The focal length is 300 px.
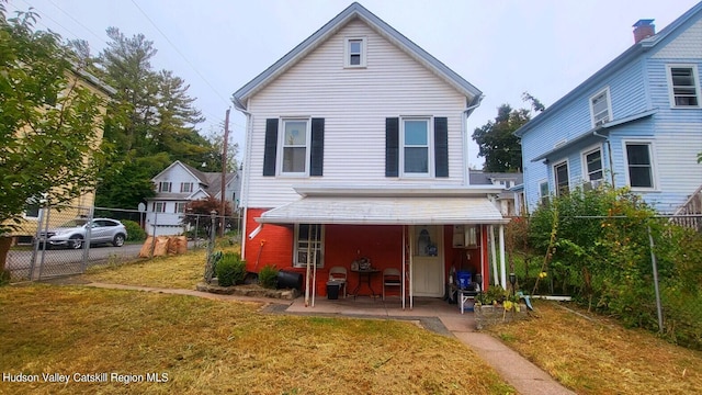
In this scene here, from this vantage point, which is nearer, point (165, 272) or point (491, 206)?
point (491, 206)

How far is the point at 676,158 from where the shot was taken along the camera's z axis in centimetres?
1097

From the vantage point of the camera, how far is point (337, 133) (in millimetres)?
9203

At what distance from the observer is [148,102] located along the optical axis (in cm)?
3722

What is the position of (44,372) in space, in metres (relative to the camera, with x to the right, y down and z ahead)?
(-3.70, 2.11, 3.67)

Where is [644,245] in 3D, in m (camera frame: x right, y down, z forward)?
(5.30, 0.86, 5.49)

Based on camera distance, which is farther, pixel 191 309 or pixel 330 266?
pixel 330 266

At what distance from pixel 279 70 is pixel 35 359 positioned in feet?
27.5

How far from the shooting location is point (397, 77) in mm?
9359

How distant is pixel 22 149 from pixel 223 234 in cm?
1871

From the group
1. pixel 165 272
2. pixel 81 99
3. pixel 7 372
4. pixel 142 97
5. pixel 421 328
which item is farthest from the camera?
pixel 142 97

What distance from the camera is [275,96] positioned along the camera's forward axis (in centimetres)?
952

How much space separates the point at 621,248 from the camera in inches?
225

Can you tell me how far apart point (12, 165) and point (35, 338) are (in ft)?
9.02

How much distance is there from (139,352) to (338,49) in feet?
29.7

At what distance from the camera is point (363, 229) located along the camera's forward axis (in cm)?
834

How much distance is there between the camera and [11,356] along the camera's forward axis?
4.06 m

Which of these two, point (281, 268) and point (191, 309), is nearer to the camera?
point (191, 309)

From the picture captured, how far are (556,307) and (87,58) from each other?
1047cm

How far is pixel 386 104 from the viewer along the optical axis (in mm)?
9219

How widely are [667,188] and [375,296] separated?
1138cm

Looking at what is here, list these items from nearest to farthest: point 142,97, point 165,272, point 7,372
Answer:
point 7,372, point 165,272, point 142,97

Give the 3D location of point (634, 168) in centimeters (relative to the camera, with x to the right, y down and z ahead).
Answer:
(1045, -107, 1120)
